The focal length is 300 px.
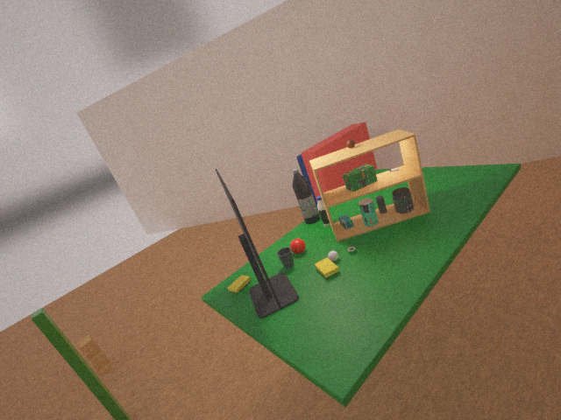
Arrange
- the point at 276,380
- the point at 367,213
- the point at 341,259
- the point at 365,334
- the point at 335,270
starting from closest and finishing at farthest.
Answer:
the point at 365,334, the point at 335,270, the point at 341,259, the point at 367,213, the point at 276,380

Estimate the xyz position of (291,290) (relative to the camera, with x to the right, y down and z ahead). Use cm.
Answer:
(4.3, 31.2, 116.6)

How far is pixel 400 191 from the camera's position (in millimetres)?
1387

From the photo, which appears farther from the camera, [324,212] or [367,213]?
[324,212]

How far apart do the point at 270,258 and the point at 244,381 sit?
1.074 metres

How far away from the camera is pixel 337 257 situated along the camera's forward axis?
1.243 m

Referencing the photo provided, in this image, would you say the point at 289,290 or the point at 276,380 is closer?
the point at 289,290

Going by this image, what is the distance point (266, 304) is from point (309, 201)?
0.658 metres

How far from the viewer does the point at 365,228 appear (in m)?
1.393

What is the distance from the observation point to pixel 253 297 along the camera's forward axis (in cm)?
120.6

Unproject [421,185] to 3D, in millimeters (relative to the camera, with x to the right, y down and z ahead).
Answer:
(619, -110, 1322)

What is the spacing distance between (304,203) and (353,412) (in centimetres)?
113.7

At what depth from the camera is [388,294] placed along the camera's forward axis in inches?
38.59

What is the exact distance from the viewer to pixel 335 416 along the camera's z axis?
1.599 metres

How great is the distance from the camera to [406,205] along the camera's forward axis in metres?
1.370

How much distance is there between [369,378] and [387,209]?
999 millimetres

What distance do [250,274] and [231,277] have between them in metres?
0.099

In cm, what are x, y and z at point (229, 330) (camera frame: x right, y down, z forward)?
(-43.2, 101.6, 253.3)

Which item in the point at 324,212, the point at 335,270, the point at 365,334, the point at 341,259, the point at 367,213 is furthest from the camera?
the point at 324,212

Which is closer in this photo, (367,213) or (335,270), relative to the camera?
(335,270)

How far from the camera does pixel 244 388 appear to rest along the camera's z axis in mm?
1956

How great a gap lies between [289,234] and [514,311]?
56.40 inches

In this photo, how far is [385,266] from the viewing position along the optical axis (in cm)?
111.4
